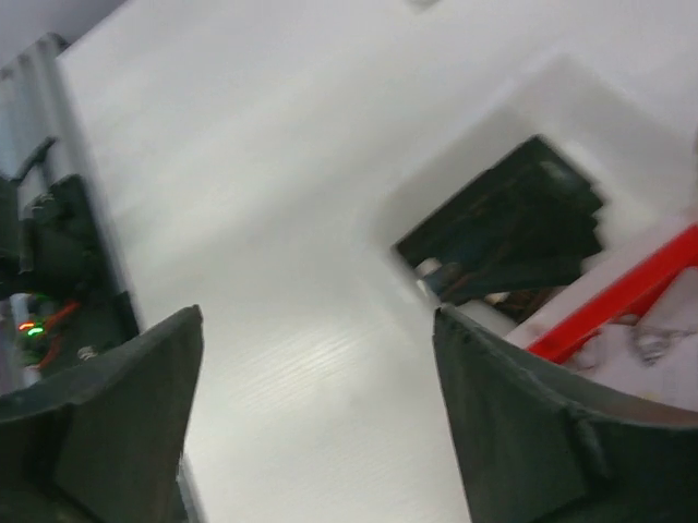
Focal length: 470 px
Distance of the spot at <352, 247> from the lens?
357 millimetres or so.
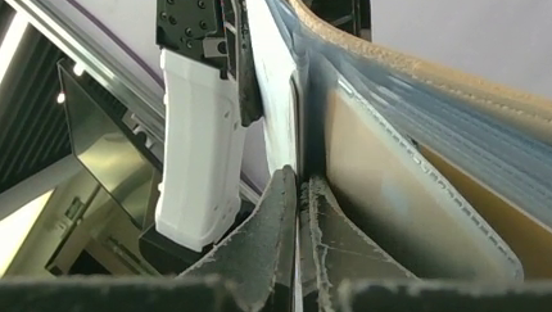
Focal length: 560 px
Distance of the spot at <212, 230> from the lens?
466 millimetres or so.
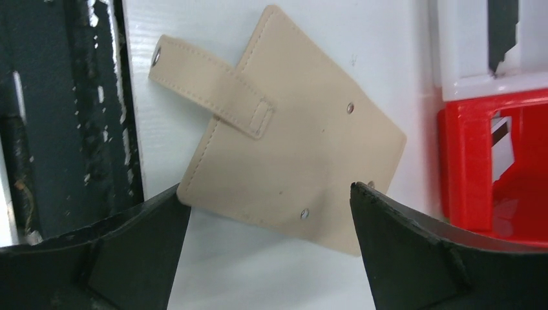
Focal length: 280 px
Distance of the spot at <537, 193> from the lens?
270 millimetres or so.
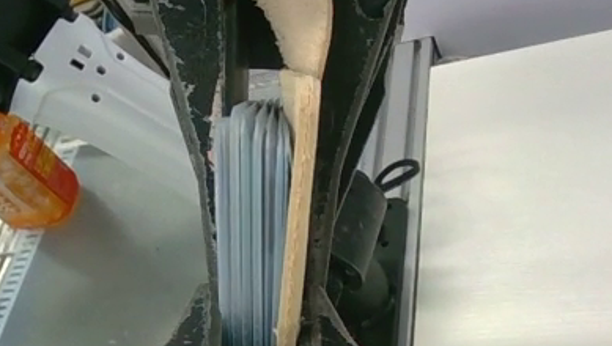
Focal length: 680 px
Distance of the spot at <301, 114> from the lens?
116 millimetres or so.
